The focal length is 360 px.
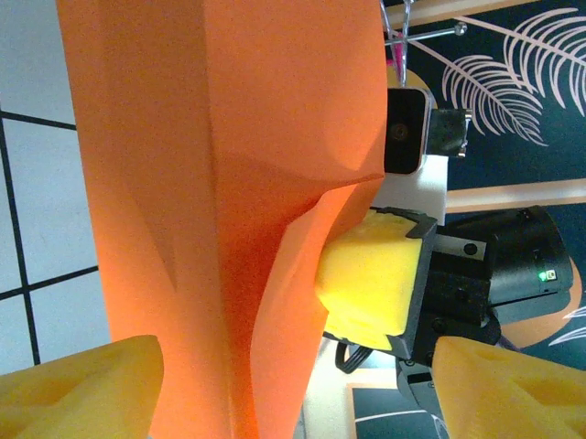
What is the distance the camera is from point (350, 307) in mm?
121

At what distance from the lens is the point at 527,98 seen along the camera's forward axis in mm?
634

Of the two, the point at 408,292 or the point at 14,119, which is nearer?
the point at 408,292

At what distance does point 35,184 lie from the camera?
21.8 centimetres

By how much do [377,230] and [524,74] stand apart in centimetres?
67.8

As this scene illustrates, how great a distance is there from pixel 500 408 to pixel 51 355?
246 mm

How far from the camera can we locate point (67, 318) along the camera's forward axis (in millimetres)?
233

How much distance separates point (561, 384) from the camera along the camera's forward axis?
6.9 centimetres

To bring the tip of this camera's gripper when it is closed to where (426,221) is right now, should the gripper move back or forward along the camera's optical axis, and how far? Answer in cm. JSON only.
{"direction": "forward", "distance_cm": 5.7}

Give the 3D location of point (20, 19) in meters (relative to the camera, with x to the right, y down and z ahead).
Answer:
(-0.164, -0.122, 0.218)

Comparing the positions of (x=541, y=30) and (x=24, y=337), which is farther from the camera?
(x=541, y=30)

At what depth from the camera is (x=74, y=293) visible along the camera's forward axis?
24.0cm

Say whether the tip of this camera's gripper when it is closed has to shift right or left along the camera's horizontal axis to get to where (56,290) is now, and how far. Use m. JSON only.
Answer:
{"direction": "left", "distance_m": 0.150}

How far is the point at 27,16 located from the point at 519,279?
1.135ft

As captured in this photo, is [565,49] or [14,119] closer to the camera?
[14,119]

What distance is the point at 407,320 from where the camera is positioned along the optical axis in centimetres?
12.4

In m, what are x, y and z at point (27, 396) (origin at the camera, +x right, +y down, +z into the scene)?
(-0.049, 0.032, 0.067)

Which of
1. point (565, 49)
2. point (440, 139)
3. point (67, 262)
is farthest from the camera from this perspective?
point (565, 49)

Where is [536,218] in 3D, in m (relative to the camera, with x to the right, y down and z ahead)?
(0.159, -0.002, 0.233)

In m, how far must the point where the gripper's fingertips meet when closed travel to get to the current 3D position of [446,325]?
0.116

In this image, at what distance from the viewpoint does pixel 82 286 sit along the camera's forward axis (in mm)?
247

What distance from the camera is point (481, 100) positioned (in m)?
0.654

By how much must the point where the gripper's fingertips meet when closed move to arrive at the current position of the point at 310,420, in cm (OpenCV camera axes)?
(4.1, 40.1, 69.4)

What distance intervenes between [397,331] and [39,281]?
0.210m

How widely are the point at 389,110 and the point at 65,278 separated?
22.4 centimetres

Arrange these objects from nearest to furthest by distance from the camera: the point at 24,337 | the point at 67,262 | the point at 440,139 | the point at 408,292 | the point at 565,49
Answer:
the point at 408,292 → the point at 440,139 → the point at 24,337 → the point at 67,262 → the point at 565,49

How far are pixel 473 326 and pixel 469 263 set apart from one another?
33 mm
